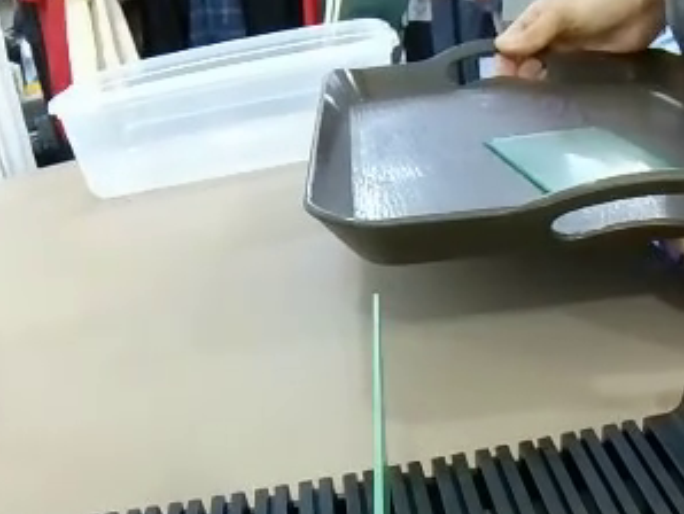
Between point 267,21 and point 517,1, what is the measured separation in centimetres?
162.1

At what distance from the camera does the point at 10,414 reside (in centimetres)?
40.6

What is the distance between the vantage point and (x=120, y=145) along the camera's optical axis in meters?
0.74

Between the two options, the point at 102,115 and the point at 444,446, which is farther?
the point at 102,115

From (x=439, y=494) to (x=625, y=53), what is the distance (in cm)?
47.5

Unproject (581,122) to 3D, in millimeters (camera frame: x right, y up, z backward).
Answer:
(155, 90, -523)

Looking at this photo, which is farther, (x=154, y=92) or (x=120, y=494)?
(x=154, y=92)

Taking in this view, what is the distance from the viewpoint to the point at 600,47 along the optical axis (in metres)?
0.64

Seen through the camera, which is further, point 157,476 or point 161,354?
point 161,354

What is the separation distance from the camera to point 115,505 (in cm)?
31.7

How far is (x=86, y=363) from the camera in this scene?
17.71 inches

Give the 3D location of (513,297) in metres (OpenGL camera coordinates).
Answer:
(0.092, -0.021, -0.440)

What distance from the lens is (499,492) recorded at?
0.27m

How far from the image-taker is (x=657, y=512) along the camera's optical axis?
0.778 feet

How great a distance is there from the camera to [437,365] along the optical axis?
38.3cm

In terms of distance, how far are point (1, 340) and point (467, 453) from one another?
0.33 metres

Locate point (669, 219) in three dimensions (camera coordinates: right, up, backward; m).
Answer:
(0.136, 0.018, -0.330)

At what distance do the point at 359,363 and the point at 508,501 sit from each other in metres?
0.15

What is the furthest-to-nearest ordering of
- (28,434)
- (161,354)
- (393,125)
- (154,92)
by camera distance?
(154,92), (393,125), (161,354), (28,434)

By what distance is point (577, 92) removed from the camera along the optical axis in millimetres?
602

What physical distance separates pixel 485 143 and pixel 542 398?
0.20 meters

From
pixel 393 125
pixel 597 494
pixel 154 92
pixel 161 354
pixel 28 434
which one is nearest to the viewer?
pixel 597 494

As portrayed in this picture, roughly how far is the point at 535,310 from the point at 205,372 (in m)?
0.17
